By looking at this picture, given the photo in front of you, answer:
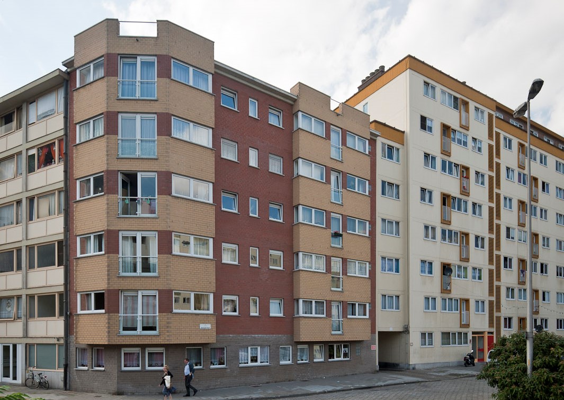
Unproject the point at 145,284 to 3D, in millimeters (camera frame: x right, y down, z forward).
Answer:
(-6176, 3830, 25234)

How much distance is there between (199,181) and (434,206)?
20885mm

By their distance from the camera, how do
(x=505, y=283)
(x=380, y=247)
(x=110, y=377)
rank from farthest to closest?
(x=505, y=283)
(x=380, y=247)
(x=110, y=377)

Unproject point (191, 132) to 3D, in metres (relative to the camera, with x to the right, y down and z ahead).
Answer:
(-4.42, -3.33, 27.44)

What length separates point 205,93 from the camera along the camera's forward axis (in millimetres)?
28047

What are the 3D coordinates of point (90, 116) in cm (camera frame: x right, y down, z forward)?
(-916, -397, 2669)

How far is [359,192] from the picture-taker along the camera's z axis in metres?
36.7

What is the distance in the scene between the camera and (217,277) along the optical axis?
93.0 feet

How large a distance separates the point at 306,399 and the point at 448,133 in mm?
25984

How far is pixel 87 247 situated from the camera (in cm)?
2611

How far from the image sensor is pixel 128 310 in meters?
25.1

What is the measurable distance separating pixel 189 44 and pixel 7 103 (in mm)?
11517

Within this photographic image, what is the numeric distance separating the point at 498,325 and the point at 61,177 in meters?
36.3

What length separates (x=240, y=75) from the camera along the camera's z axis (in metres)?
30.4

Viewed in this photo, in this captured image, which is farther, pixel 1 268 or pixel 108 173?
pixel 1 268

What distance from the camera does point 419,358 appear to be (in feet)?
127

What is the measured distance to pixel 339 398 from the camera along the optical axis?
2497 centimetres

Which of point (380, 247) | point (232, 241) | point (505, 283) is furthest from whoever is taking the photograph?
point (505, 283)

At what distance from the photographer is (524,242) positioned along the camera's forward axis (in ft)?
168

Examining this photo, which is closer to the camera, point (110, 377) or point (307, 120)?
point (110, 377)

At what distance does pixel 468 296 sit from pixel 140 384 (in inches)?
1094

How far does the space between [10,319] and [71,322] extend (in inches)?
228

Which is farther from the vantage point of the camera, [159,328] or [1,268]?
[1,268]
